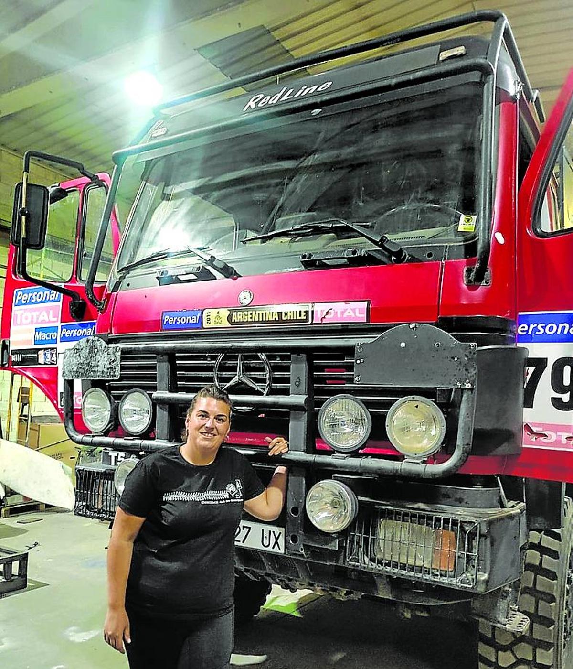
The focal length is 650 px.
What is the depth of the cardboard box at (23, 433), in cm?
780.1
